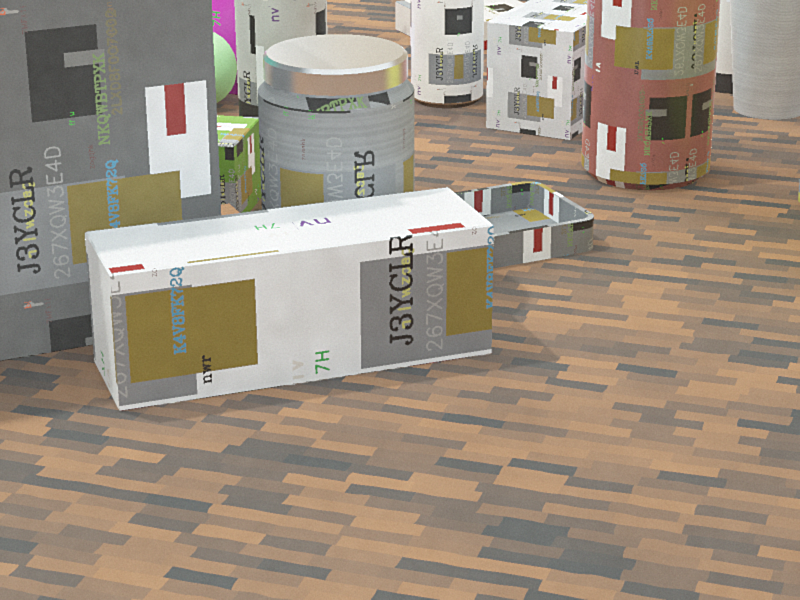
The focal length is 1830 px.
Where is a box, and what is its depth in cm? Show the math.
Location: (288, 295)
Opposite edges: (91, 322), (492, 273)
Span in pixels = √((492 - 91)² + (322 - 273)²) = 404 px
Actual span ≈ 19.9 cm
Depth = focal length · actual span / span in pixels = 1830 · 19.9 / 404 = 90.1 cm
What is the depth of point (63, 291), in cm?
92.2
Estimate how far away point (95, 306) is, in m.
0.893
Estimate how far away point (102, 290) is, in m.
0.867
